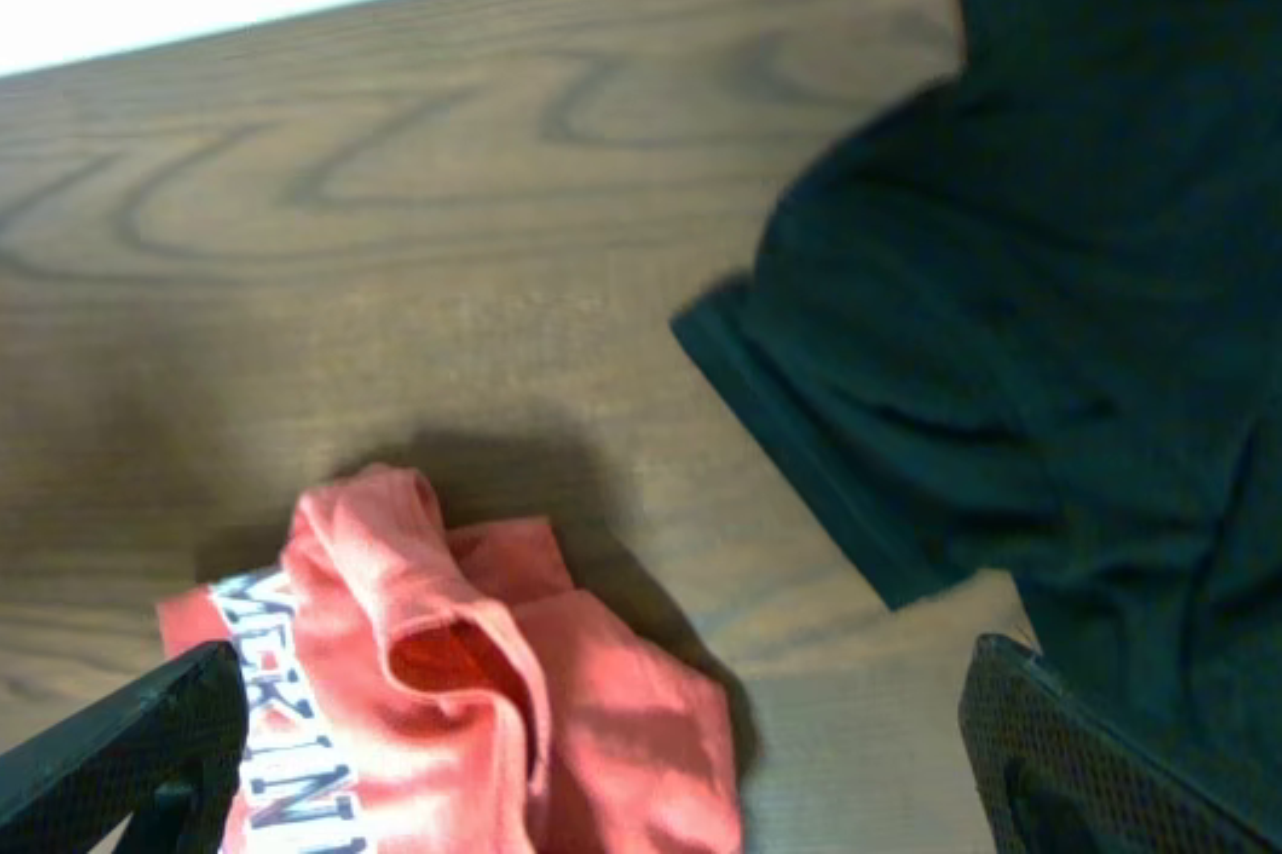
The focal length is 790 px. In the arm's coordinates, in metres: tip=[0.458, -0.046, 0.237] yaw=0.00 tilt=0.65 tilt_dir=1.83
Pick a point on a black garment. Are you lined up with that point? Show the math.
Black garment: at (1036, 354)
Spot straight below the gripper: (708, 611)
Error right in the image ≈ 0.131 m
Error up in the image ≈ 0.101 m
Image right, in the arm's axes = (cos(yaw), sin(yaw)) = (cos(0.00), sin(0.00)) = (1.000, 0.000)
Image up, in the arm's axes = (-sin(yaw), cos(yaw)) = (0.000, 1.000)
Move = error right × image right + error up × image up = 0.131 × (1.000, 0.000) + 0.101 × (0.000, 1.000) = (0.131, 0.101) m
Target = tip + move = (0.458, -0.046) + (0.131, 0.101) = (0.589, 0.055) m
Length of the move = √(0.131² + 0.101²) = 0.165 m
Lined up (within 0.02 m)? 0.165 ≥ 0.02, so no
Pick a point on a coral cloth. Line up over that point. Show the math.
Coral cloth: at (477, 724)
Spot straight below the gripper: (708, 611)
Error right in the image ≈ -0.076 m
Error up in the image ≈ -0.037 m
Image right, in the arm's axes = (cos(yaw), sin(yaw)) = (cos(0.00), sin(0.00)) = (1.000, 0.000)
Image up, in the arm's axes = (-sin(yaw), cos(yaw)) = (0.000, 1.000)
Move = error right × image right + error up × image up = -0.076 × (1.000, 0.000) + (-0.037) × (0.000, 1.000) = (-0.076, -0.037) m
Target = tip + move = (0.458, -0.046) + (-0.076, -0.037) = (0.382, -0.083) m
Length of the move = √((-0.076)² + (-0.037)²) = 0.085 m
Already lined up (within 0.02 m)? 0.085 ≥ 0.02, so no
